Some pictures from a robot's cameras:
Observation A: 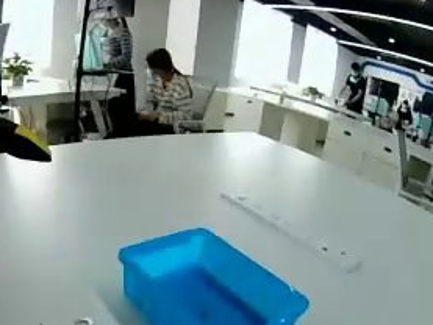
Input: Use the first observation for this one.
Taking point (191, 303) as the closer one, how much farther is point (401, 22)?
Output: 13.0 feet
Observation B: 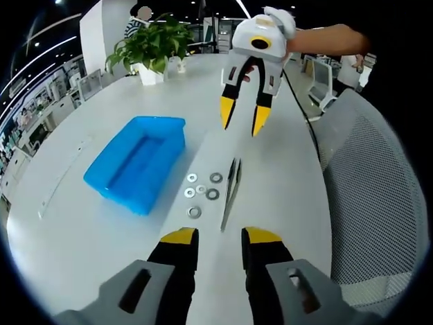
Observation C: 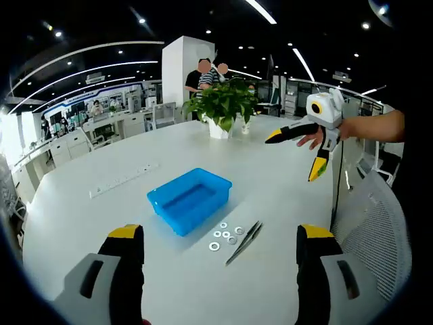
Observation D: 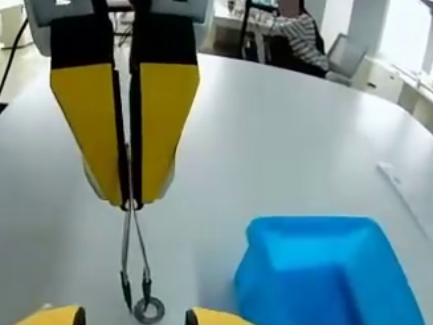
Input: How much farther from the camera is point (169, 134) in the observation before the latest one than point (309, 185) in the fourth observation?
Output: 1.9 feet
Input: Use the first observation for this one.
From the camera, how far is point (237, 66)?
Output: 16.2 feet
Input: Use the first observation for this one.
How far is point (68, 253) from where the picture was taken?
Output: 1.2 feet
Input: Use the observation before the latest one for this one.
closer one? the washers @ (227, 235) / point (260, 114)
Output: The washers @ (227, 235)
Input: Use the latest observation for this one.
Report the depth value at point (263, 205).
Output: 0.9 feet
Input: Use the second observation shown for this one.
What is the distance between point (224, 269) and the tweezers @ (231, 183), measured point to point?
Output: 0.4 feet
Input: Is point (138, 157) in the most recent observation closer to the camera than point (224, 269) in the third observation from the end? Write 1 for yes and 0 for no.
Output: 1
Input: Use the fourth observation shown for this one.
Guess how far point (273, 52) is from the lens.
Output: 7.6 feet
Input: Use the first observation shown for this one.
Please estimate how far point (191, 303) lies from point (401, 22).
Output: 18.1 feet
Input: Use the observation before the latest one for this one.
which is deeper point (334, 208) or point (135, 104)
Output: Point (135, 104)
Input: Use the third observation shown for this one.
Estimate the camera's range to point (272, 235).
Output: 0.8 feet
